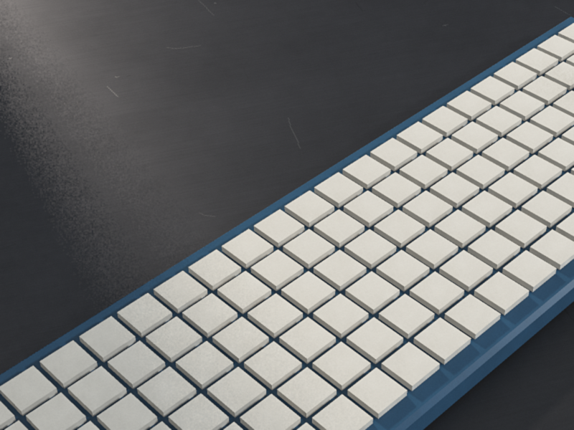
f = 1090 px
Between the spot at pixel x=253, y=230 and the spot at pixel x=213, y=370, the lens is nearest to the spot at pixel x=213, y=370.
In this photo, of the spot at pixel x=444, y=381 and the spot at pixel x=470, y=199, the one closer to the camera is the spot at pixel x=444, y=381.
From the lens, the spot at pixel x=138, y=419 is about 16.0 in away.
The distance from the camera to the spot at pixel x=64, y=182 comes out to 21.3 in.
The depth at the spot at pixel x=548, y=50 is 23.2 in.
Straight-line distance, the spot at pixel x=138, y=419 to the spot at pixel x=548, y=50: 12.5 in.
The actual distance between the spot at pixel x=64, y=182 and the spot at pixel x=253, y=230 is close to 4.3 in.
